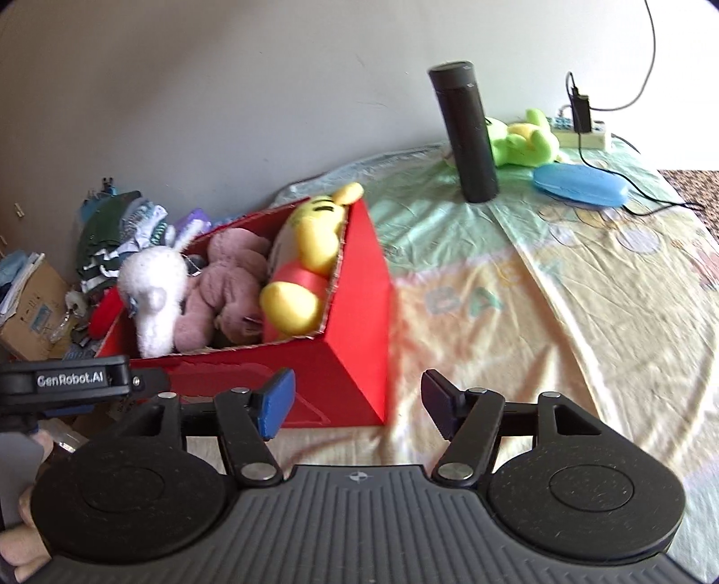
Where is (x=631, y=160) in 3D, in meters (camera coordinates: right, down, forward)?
(0.482, -0.234, 0.415)

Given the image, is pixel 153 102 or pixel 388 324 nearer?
pixel 388 324

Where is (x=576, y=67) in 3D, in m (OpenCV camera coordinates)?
(0.454, -0.470, 0.472)

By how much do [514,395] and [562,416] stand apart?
0.205 metres

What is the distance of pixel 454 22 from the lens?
1.562 feet

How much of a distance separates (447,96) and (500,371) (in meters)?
0.341

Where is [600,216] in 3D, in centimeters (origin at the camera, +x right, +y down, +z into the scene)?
(32.8, -10.3, 36.4)

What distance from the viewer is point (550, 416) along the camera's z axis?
7.3cm

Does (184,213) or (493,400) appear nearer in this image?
(493,400)

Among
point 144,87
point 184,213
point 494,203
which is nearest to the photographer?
point 494,203

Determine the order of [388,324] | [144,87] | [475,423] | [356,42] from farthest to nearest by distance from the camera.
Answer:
[144,87], [356,42], [388,324], [475,423]

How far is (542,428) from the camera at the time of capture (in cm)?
6.9

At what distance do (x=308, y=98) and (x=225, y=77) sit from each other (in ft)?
0.687

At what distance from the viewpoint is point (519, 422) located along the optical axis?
0.082 metres

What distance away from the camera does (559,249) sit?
35.3 centimetres

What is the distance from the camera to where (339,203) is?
0.294m

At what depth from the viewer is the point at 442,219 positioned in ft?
1.550

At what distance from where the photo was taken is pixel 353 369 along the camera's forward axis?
0.775 feet

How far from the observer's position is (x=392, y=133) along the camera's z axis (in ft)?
2.224

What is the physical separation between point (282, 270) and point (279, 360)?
0.283ft

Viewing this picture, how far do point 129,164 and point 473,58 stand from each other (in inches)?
38.37

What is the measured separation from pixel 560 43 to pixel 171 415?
797mm
